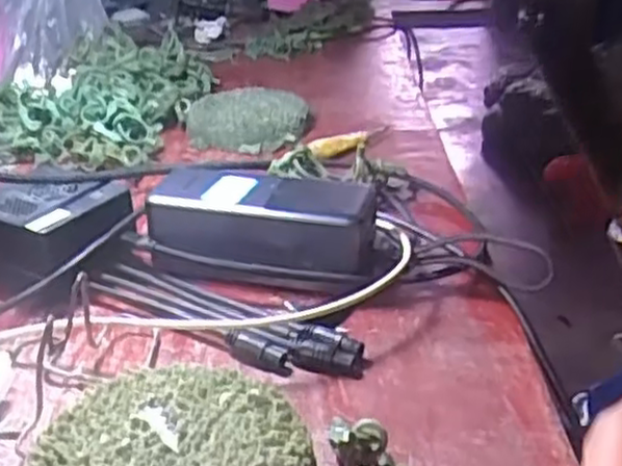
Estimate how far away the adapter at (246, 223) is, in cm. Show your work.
Edges: (146, 213), (375, 237)
Actual size ~ 13.8 cm
Apparent size = sqrt((375 - 146)**2 + (237 - 213)**2) = 230 px
Focal length ~ 770 px
Distance = focal length * actual size / apparent size = 770 * 13.8 / 230 = 46.2 cm
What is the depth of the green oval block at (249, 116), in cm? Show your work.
Edges: (186, 116), (313, 125)
Actual size ~ 11.1 cm
Apparent size = sqrt((313 - 186)**2 + (125 - 116)**2) = 127 px
Distance = focal length * actual size / apparent size = 770 * 11.1 / 127 = 67.3 cm
